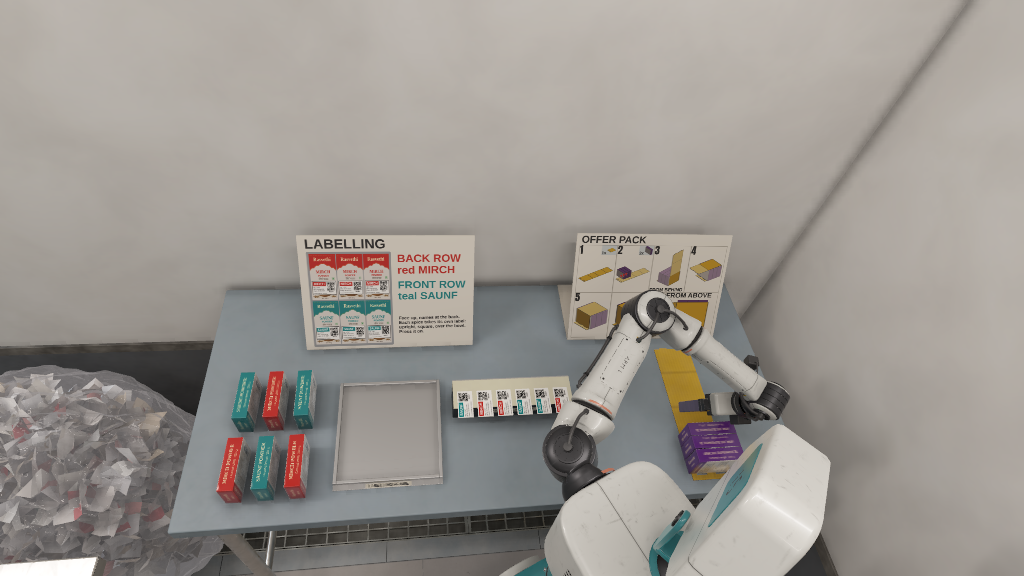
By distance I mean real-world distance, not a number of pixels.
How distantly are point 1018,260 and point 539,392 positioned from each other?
38.01 inches

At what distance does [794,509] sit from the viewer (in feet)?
1.83

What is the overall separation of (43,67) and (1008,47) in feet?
5.77

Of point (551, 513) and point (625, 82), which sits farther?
point (551, 513)

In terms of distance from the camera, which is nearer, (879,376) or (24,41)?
(24,41)

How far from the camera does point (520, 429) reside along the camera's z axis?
140.9cm

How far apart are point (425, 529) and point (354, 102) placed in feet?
5.06

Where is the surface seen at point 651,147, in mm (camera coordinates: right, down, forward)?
(323, -326, 1348)

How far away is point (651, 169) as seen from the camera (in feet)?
4.60

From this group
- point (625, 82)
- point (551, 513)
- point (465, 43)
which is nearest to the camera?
point (465, 43)

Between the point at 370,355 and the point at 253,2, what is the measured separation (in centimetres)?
82.9

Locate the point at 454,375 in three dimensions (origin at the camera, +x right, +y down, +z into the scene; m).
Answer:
(-0.146, 0.223, 1.481)

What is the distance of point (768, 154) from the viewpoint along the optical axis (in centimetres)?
140.5

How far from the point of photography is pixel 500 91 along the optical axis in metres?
1.19

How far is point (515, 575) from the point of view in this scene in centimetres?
123.5

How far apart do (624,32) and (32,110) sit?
1.14m

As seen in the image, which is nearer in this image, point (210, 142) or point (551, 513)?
point (210, 142)

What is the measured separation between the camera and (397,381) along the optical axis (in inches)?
56.68

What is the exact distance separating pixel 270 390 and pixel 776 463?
1.09 metres

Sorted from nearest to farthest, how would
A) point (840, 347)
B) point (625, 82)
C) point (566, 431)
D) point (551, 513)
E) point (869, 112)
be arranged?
1. point (566, 431)
2. point (625, 82)
3. point (869, 112)
4. point (840, 347)
5. point (551, 513)

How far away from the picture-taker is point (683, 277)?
1560 millimetres

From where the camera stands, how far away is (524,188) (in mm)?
1406

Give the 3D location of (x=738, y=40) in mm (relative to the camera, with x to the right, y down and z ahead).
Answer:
(451, -492, 1157)
